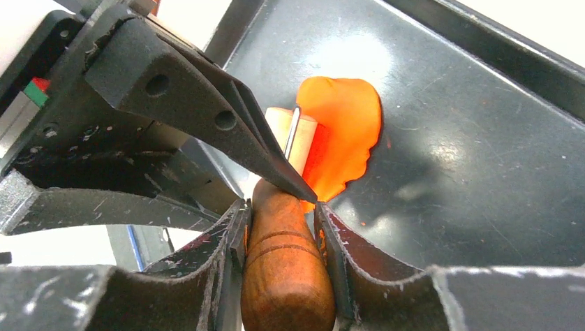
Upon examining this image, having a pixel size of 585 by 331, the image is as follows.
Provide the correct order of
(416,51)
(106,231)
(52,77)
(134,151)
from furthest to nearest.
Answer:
(106,231)
(416,51)
(134,151)
(52,77)

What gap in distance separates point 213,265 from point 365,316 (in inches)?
1.50

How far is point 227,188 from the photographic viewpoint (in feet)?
0.571

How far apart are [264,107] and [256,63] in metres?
0.047

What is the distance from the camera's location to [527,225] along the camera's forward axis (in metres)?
0.169

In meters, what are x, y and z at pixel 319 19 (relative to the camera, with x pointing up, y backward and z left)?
(0.125, -0.257, -0.023)

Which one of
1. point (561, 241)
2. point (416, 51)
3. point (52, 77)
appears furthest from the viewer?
point (416, 51)

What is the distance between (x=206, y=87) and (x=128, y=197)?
0.051 m

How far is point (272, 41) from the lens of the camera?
0.285 m

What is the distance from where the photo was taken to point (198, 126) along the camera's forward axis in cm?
10.8

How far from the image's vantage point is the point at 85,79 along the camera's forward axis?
0.078 m

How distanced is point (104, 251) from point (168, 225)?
0.384 metres

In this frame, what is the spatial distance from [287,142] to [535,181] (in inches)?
5.67

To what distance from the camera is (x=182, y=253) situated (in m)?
0.085

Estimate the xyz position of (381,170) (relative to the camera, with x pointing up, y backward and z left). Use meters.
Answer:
(-0.003, -0.218, -0.064)

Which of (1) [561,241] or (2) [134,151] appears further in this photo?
(1) [561,241]

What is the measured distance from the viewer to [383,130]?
0.219 meters

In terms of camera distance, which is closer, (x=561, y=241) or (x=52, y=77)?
(x=52, y=77)

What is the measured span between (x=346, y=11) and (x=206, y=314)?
24.6 cm

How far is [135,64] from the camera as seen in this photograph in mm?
77

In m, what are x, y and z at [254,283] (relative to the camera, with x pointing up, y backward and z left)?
(-0.034, -0.088, 0.011)

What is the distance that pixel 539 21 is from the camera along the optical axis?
172 mm

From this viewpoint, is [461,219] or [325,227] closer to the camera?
[325,227]
